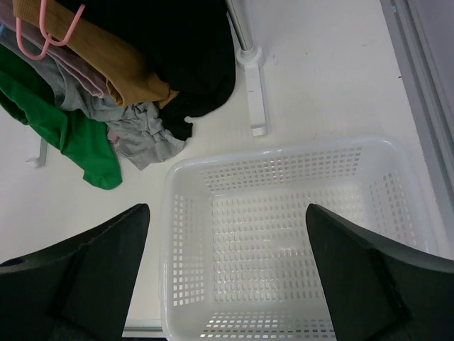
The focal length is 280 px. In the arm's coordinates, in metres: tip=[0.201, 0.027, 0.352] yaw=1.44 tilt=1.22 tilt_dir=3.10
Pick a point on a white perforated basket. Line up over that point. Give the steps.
White perforated basket: at (240, 278)
Spot straight below the gripper: (277, 251)
Error right in the picture: about -0.065 m
Error up in the picture: about -0.043 m
Picture right, in the arm's axes = (cos(yaw), sin(yaw)) = (cos(1.44), sin(1.44)) = (0.130, 0.991)
Picture up, in the arm's axes = (-sin(yaw), cos(yaw)) = (-0.991, 0.130)
Move = error right * picture right + error up * picture up = -0.065 * (0.130, 0.991) + (-0.043) * (-0.991, 0.130) = (0.034, -0.070) m
Goal = tip + move = (0.201, 0.027) + (0.034, -0.070) = (0.235, -0.043) m
Distance to move = sqrt(0.034^2 + (-0.070)^2) = 0.078 m
Lined up to begin with (within 0.02 m)? 0.078 >= 0.02, so no
